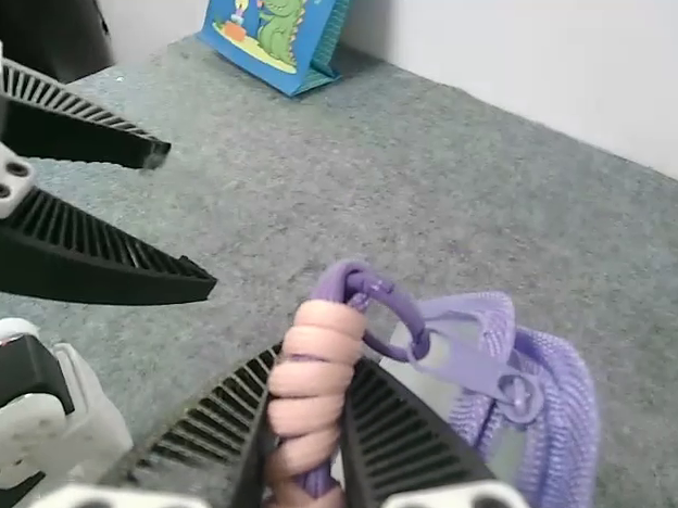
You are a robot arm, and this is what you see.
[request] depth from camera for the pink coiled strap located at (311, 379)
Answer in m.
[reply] approx. 0.101 m
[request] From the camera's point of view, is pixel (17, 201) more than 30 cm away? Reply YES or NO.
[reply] NO
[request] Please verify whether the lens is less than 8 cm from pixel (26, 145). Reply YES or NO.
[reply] NO
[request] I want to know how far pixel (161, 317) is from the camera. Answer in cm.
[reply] approx. 37.6 cm
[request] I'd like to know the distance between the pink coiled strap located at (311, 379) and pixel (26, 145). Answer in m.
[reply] approx. 0.150 m
